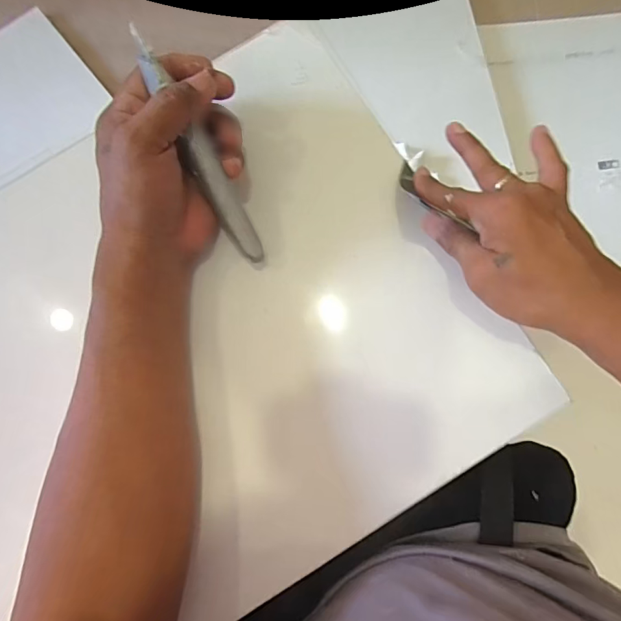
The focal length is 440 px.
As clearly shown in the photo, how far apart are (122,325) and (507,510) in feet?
0.973

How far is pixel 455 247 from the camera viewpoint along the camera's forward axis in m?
0.294

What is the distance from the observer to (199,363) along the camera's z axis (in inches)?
12.64

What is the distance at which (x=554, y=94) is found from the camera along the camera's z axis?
0.886 meters

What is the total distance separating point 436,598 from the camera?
0.246 metres

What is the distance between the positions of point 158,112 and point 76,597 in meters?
0.266

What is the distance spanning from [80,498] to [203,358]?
0.380 feet

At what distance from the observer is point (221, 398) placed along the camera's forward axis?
31.6 centimetres

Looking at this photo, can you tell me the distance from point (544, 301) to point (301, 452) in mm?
186

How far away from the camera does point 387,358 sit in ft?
1.048

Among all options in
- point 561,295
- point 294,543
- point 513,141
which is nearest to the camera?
point 561,295

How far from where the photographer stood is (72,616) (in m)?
0.220

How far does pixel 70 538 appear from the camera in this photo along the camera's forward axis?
0.234 metres

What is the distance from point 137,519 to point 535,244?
28.4cm

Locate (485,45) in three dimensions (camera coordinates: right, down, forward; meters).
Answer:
(0.360, -0.545, 0.894)

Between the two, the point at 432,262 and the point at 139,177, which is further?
the point at 432,262

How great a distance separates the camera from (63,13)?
0.888 m

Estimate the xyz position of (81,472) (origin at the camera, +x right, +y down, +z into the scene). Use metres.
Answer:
(-0.129, 0.092, 0.246)

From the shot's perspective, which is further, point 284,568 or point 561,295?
point 284,568

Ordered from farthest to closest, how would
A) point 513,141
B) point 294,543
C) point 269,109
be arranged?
point 513,141, point 269,109, point 294,543

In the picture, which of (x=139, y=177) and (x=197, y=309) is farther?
(x=197, y=309)

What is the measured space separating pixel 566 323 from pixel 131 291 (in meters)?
0.266

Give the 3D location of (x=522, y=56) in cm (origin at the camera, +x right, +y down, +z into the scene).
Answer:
(43.4, -52.0, 89.1)
